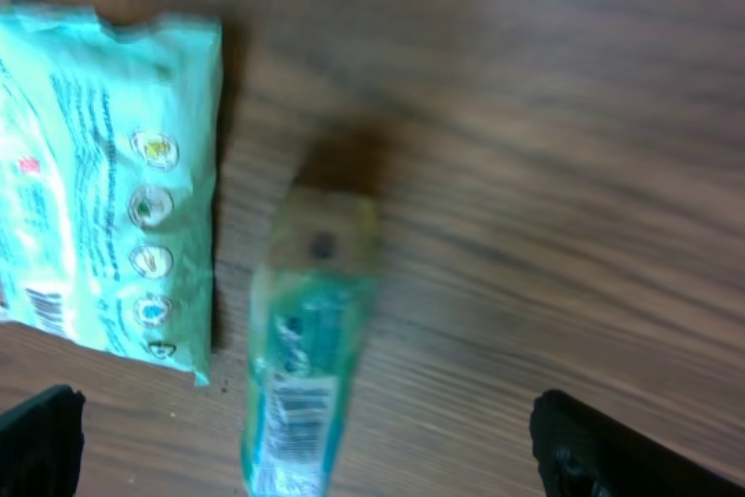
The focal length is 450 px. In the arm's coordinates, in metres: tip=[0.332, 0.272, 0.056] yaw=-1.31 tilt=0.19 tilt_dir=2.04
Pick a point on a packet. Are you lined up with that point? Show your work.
Packet: at (84, 97)
Where the gripper would land: (325, 382)
Error right in the picture ≈ -0.064 m
Error up in the picture ≈ 0.058 m
Picture right, in the arm's axes = (cos(yaw), sin(yaw)) = (cos(-1.31), sin(-1.31)) = (0.258, -0.966)
Picture up, in the arm's axes = (-sin(yaw), cos(yaw)) = (0.966, 0.258)
Move = error right · picture right + error up · picture up = -0.064 · (0.258, -0.966) + 0.058 · (0.966, 0.258) = (0.040, 0.077) m
Goal = tip + move = (0.332, 0.272) + (0.040, 0.077) = (0.372, 0.349) m
Length of the move = √(0.040² + 0.077²) = 0.087 m
Lined up (within 0.02 m)? 0.087 ≥ 0.02, so no
